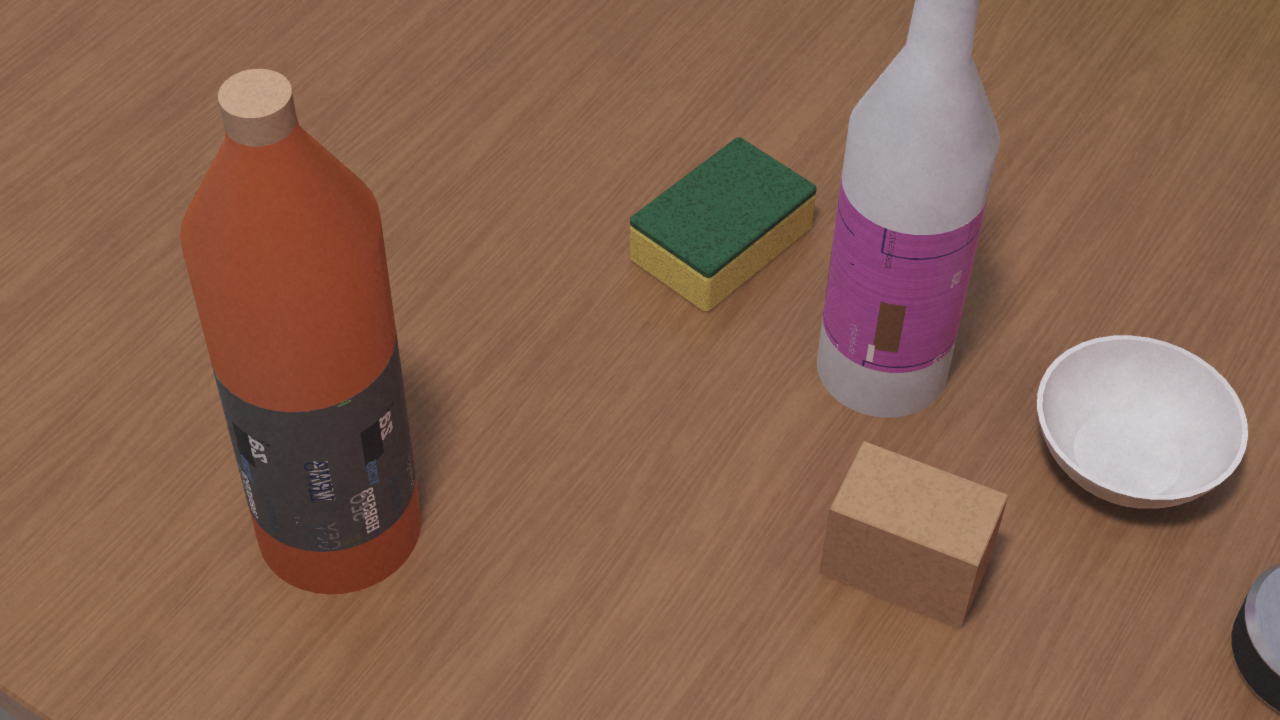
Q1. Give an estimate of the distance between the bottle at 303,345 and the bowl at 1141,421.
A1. 49.1 cm

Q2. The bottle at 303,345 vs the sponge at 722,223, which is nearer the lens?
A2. the bottle

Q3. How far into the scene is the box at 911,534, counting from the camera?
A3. 92.6 cm

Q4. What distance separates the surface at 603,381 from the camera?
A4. 106.5 cm

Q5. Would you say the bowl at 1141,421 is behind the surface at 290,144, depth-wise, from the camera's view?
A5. yes

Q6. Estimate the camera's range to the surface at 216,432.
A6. 103.8 cm

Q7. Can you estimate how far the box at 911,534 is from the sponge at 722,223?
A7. 25.4 cm

